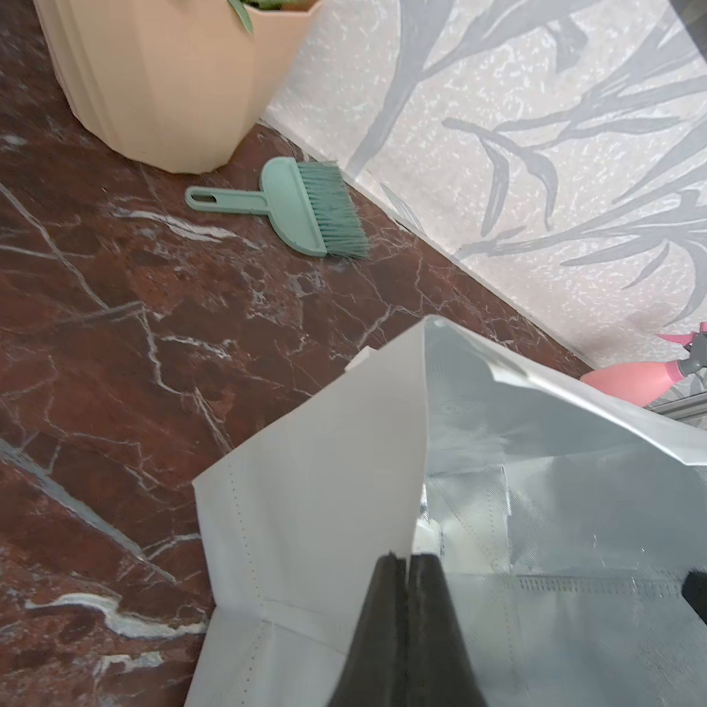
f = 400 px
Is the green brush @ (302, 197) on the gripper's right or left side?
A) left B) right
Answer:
A) left
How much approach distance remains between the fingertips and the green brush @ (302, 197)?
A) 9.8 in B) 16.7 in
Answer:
B) 16.7 in
